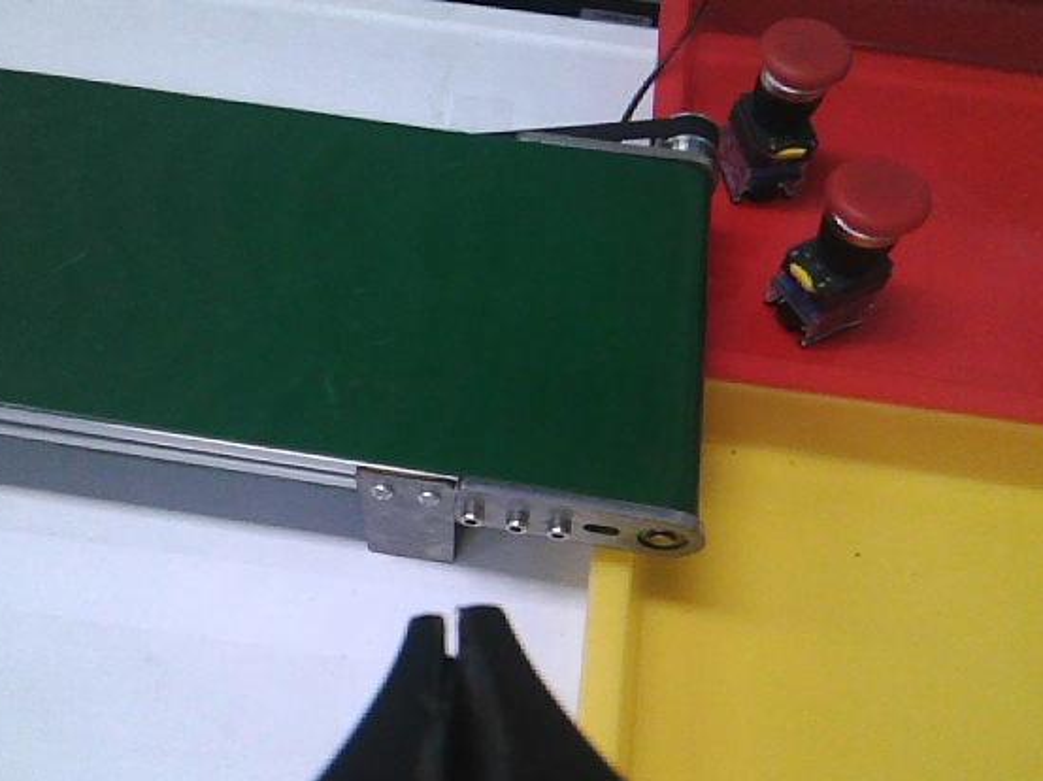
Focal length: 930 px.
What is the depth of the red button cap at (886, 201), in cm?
33.4
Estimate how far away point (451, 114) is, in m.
0.471
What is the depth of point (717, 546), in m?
0.362
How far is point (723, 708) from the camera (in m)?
0.333
